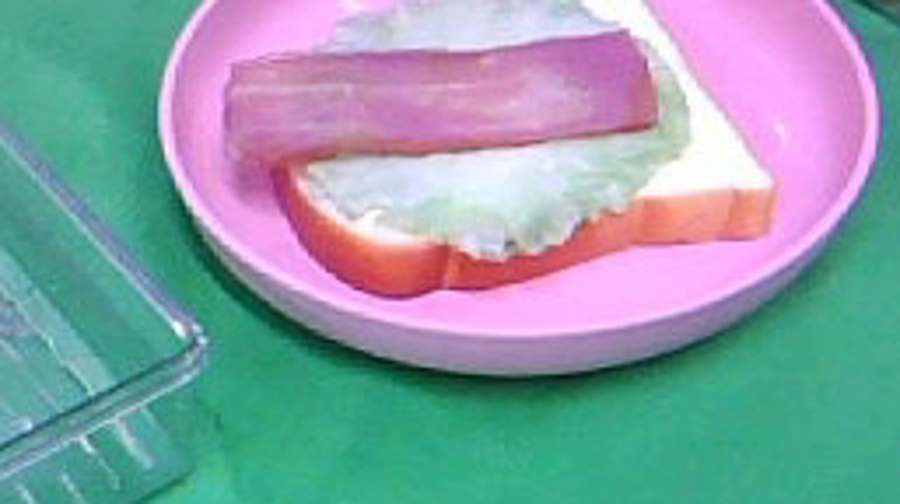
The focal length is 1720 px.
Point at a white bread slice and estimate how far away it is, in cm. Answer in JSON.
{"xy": [712, 190], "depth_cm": 49.5}
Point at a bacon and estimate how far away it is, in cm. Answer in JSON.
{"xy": [299, 106], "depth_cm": 50.6}
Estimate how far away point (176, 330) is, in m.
0.437
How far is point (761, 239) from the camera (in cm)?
50.3
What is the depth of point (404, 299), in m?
0.498
